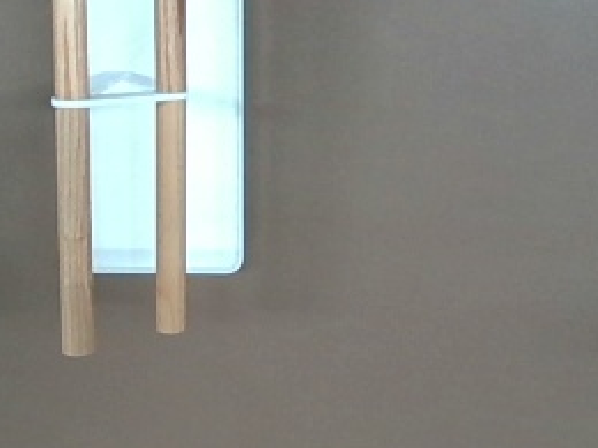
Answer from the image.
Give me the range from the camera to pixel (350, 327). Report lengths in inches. 21.9 in
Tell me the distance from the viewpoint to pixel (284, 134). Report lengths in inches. 20.7 in
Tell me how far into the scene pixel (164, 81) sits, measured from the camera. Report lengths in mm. 414 mm
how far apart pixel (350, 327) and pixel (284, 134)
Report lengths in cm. 12.7 cm
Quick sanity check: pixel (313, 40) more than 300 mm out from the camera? yes
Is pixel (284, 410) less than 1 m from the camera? yes
